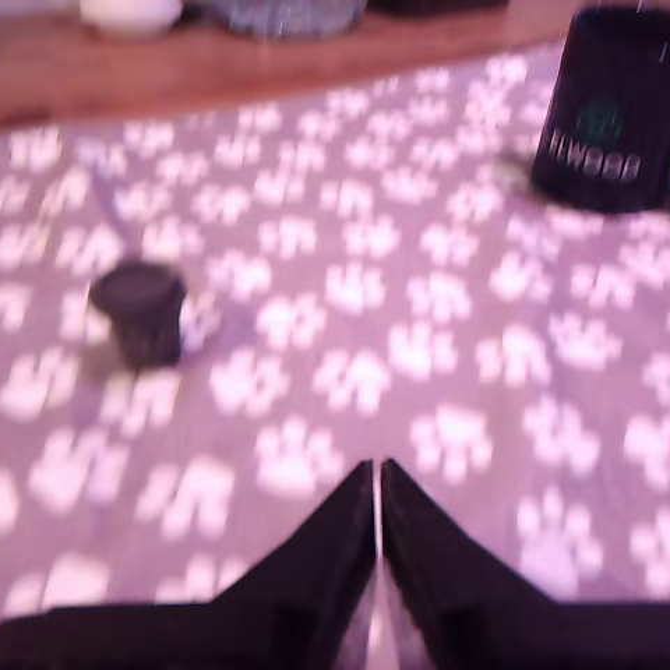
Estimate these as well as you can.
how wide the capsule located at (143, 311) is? Roughly 3.1 cm.
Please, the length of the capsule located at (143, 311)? Roughly 4.5 cm.
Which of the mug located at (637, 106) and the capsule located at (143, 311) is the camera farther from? The mug.
